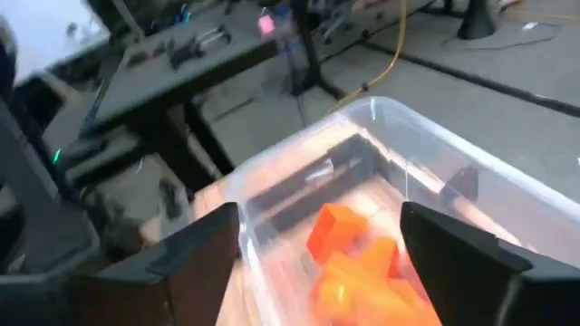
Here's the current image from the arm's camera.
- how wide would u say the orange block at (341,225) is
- 7.1cm.
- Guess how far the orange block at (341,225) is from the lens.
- 34.4cm.
